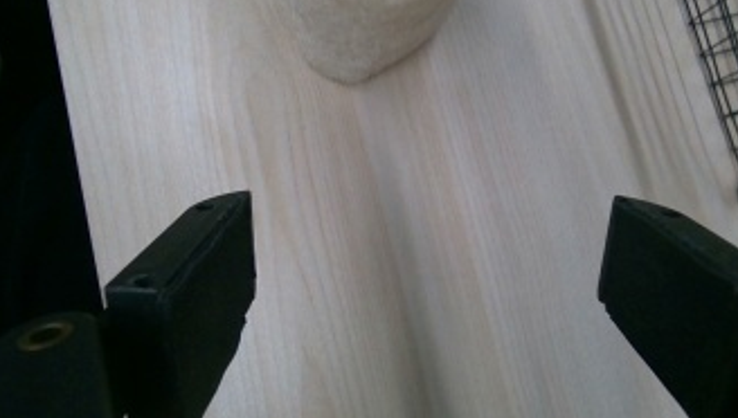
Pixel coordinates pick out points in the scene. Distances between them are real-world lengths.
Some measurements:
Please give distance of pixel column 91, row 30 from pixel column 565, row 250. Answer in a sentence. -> The 3D distance between pixel column 91, row 30 and pixel column 565, row 250 comes to 0.197 m.
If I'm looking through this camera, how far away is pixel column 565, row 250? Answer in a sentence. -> The camera sees pixel column 565, row 250 at a depth of 0.181 m.
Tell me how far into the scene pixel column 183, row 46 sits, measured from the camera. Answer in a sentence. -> The estimated depth of pixel column 183, row 46 from the camera is 0.184 m.
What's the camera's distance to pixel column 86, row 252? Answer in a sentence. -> Seen from the camera, pixel column 86, row 252 lies at a depth of 0.251 m.
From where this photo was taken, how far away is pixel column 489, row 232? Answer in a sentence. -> Pixel column 489, row 232 appears at a camera distance of 0.181 m.
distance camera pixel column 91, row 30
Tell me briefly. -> Pixel column 91, row 30 is at a depth of 0.184 m.
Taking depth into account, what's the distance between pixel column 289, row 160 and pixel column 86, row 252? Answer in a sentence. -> Pixel column 289, row 160 and pixel column 86, row 252 are 0.139 m apart.
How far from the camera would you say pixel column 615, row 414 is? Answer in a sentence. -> The camera sees pixel column 615, row 414 at a depth of 0.177 m.
